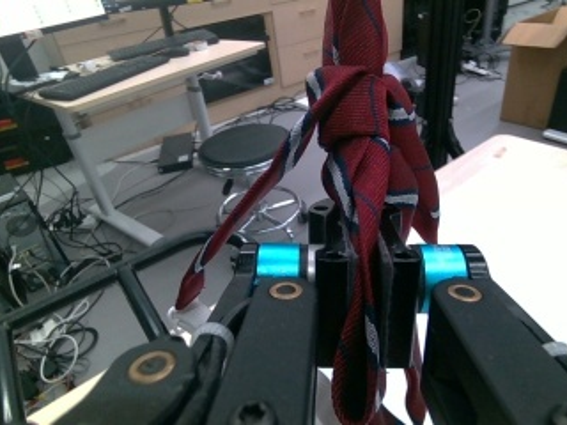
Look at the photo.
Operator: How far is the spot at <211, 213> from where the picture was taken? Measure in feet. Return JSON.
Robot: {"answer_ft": 5.7}
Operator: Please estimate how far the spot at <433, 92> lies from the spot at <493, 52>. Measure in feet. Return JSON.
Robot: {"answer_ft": 7.7}
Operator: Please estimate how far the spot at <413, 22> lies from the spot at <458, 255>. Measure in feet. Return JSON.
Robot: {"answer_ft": 12.5}
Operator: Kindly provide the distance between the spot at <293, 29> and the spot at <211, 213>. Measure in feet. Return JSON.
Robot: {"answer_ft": 5.5}
